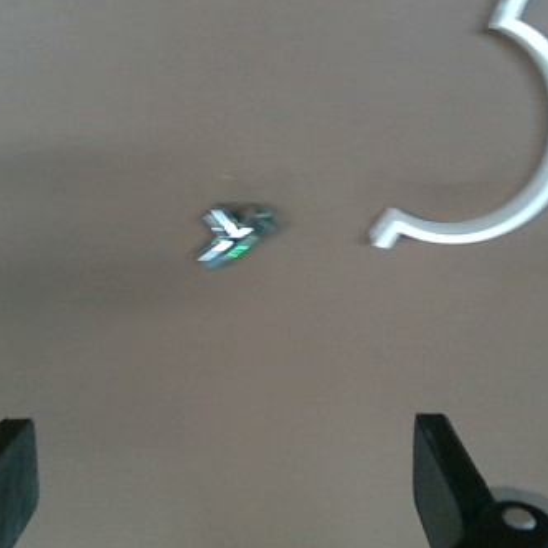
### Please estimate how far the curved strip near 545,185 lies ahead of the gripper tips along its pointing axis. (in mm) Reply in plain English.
Counting only the direction the gripper points, the curved strip near 545,185 is ahead of the jaw tips by 280 mm.

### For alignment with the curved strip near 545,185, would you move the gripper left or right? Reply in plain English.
To line up with the curved strip near 545,185, the gripper must shift right.

